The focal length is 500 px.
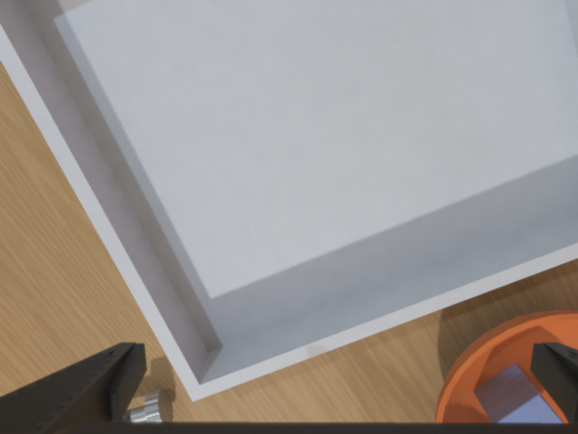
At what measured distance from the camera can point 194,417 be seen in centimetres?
26.6

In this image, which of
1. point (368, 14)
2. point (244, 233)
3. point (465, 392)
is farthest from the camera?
point (465, 392)

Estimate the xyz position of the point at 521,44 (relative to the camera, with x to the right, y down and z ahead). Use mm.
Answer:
(98, -72, 210)

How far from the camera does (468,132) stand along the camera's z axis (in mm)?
221

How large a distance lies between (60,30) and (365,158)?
0.456ft

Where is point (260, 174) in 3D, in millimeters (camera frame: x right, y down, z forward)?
(-13, -19, 225)

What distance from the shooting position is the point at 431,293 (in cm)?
21.8

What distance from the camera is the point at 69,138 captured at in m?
0.197

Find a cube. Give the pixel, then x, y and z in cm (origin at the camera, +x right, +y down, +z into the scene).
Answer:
(514, 400), at (10.7, 8.6, 23.7)

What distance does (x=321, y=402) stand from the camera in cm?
26.4

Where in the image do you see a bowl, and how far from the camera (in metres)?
[500, 361], 0.254 metres

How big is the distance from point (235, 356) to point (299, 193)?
83mm

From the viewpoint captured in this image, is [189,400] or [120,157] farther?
[189,400]

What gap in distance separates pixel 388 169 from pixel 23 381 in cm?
21.2

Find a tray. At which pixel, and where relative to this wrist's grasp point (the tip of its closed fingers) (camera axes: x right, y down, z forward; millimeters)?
[306,159], offset (-5, -62, 93)

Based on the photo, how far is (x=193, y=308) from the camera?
244 mm

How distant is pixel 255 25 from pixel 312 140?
53 millimetres

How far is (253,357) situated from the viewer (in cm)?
22.9

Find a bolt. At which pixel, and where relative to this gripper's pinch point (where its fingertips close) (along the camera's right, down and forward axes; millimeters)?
[152,409], offset (-79, 58, 114)

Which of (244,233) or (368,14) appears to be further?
(244,233)

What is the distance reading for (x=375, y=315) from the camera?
220mm
